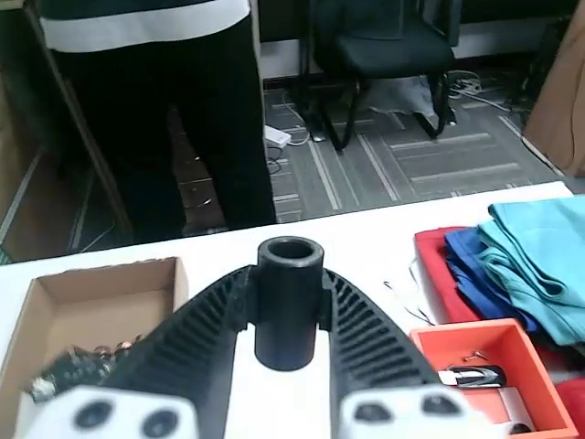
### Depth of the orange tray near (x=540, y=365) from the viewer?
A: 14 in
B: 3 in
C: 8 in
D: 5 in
A: 14 in

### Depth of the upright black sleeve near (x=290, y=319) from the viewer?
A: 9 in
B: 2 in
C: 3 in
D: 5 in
D: 5 in

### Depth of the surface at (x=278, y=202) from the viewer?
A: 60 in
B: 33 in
A: 60 in

